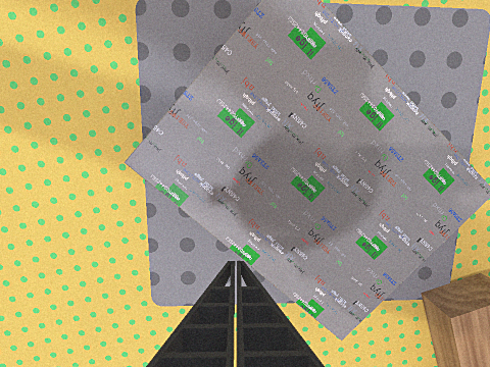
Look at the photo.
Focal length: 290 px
> From what the wrist cam shows, up or down to be dead-on the box @ (310, 163)? Answer in JSON.
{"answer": "up"}
> How far apart are the jaw tips and the block @ (476, 324), in cm? Answer in JSON.
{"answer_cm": 21.6}
> Give me the fingertip distance to the surface at (427, 315). Report lengths in cm. Answer in JSON.
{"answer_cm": 22.0}
> With 10 cm more along my pointing direction, would I still be short of the box @ (310, 163)? Answer in JSON.
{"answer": false}
> Say the move that gets the fingers lined up with the surface at (474, 56). Report lengths in cm. Answer in JSON. Positive means left and up.
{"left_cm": -18.7, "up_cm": 12.9}
> lateral offset of the box @ (310, 163) from the gripper fingers, in cm? Answer in JSON. Count left as positive.
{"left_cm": -5.3}
> In the wrist image, what vertical offset does the surface at (467, 286) have from the end effector's pointing axis, in cm? Answer in JSON. Use signs: + is up.
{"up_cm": -6.3}
> How far to the side of the end effector does the surface at (467, 286) lie, in cm? Answer in JSON. Positive means left.
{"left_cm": -20.1}
